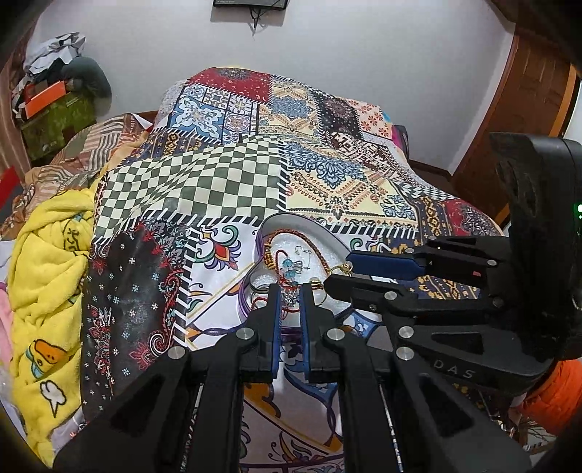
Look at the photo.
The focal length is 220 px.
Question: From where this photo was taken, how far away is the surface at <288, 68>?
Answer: about 1.091 m

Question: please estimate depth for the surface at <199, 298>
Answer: about 0.159 m

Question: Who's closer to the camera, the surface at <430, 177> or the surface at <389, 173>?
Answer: the surface at <389, 173>

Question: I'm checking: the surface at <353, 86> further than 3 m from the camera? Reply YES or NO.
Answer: NO

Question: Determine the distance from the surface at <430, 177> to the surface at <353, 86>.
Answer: about 1.168 m

